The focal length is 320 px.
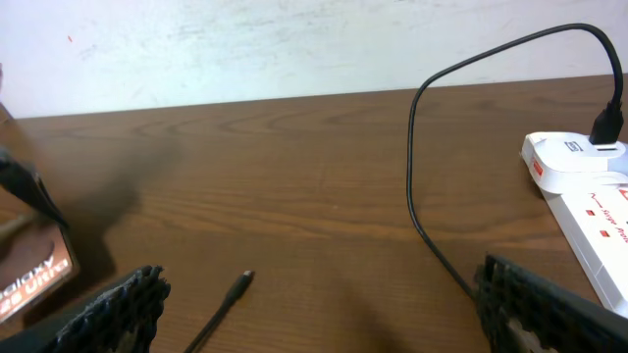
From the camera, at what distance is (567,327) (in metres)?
0.061

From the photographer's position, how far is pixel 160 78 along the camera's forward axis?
0.656 metres

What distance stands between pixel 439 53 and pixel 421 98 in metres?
0.076

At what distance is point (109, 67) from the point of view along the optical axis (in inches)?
26.35

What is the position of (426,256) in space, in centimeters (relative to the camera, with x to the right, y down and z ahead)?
(9.9, 7.0, 27.3)

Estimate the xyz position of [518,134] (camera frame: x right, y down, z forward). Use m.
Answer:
(0.254, -0.049, 0.386)

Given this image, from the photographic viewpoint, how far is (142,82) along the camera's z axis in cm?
67.2

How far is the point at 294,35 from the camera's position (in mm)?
537

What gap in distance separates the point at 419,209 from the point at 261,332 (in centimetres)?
18.6

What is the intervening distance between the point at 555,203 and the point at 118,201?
0.503 metres

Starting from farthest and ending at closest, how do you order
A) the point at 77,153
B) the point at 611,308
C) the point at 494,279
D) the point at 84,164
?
1. the point at 77,153
2. the point at 84,164
3. the point at 611,308
4. the point at 494,279

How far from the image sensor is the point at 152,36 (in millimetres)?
601

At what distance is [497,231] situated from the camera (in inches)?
10.95

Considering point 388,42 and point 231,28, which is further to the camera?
point 231,28

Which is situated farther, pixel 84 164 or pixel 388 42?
pixel 84 164

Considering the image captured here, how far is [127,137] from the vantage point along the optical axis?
599mm

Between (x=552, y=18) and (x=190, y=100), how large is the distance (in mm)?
640
